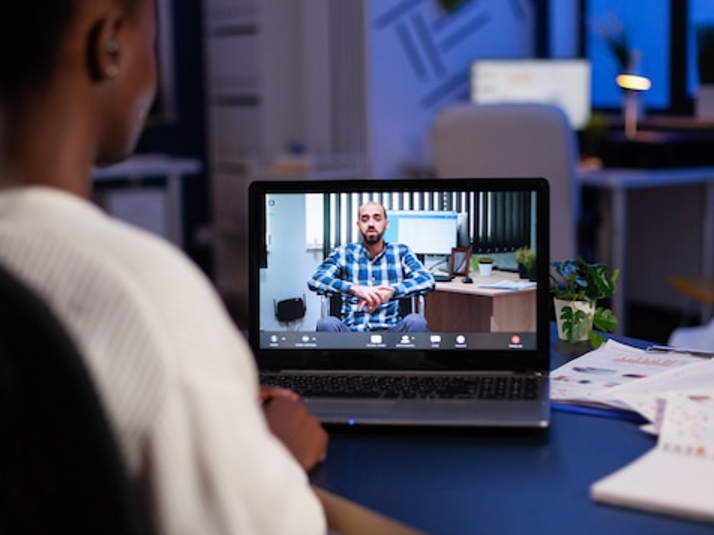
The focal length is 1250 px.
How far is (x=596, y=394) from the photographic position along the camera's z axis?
153 cm

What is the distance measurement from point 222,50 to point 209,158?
594 millimetres

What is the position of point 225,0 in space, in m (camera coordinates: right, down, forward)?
(-0.63, -1.29, 6.04)

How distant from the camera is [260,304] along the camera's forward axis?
66.2 inches

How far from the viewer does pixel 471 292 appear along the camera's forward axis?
1635mm

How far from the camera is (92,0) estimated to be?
904mm

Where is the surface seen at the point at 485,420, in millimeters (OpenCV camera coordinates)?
(146, 174, 1415)

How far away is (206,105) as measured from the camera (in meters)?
6.42

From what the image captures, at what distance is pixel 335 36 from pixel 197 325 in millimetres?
4764

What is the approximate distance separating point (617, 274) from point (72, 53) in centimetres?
123

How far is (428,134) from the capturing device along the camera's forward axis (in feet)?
17.8

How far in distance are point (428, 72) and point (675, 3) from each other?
1.06 meters

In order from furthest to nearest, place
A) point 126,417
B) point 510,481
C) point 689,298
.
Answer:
point 689,298, point 510,481, point 126,417

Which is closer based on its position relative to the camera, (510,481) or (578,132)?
(510,481)

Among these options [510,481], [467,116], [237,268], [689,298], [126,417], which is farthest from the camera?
[237,268]

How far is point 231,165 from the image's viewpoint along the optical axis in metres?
6.17

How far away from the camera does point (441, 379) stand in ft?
5.24

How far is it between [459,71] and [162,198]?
1410 mm

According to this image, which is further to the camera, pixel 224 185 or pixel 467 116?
pixel 224 185

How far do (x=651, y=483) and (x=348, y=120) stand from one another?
4383 mm

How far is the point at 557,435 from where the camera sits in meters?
1.41

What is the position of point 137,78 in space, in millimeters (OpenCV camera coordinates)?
(-175, -150, 996)
